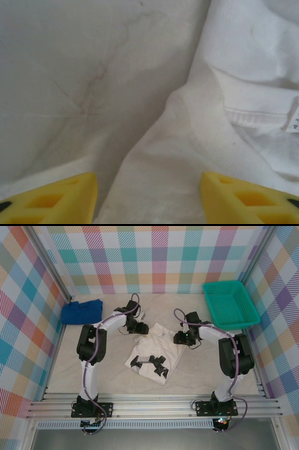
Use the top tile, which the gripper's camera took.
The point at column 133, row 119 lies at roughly 11.3 cm from the camera.
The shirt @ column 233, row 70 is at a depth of 12.5 cm.
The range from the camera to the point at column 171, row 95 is 11.4 cm.
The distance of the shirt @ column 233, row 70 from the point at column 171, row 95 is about 4.9 cm.
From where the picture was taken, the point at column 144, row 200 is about 9.9 cm away.
